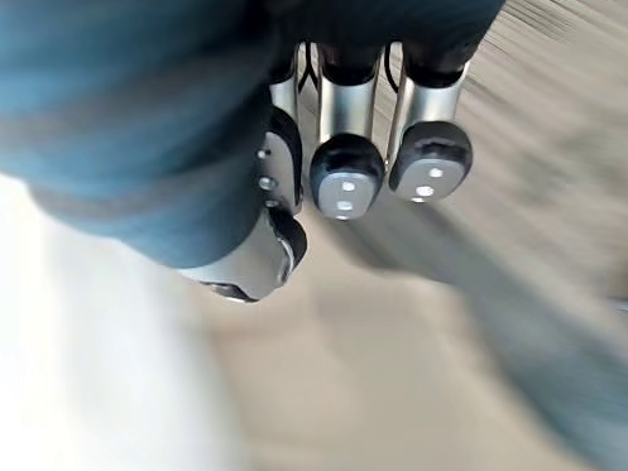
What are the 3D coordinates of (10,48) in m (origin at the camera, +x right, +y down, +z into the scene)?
(-0.037, -0.022, 0.047)

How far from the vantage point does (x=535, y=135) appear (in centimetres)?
54.3

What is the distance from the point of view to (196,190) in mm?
76

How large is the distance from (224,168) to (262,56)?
21mm

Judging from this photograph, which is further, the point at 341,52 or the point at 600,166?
the point at 600,166

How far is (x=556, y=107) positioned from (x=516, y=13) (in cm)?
15.0

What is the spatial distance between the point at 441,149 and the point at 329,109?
0.039 metres

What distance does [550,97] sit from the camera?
0.536m

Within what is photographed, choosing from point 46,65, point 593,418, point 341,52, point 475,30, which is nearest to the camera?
point 46,65

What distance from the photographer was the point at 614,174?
0.491m

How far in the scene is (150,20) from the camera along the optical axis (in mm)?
50

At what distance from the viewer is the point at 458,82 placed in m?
0.112

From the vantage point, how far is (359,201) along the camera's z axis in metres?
0.151

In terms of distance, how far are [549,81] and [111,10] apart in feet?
2.063

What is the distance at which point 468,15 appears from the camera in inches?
2.94

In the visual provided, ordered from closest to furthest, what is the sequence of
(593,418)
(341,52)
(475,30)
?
(475,30) < (341,52) < (593,418)

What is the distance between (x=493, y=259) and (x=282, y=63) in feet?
1.743

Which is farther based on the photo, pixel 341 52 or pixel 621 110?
pixel 621 110

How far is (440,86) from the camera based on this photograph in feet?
0.361

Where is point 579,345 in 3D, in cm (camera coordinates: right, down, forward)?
(34.1, 14.2, 48.3)

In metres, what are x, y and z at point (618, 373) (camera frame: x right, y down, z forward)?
(0.373, 0.169, 0.457)

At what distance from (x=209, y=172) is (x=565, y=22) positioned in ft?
2.113

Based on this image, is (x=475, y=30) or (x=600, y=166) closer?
(x=475, y=30)
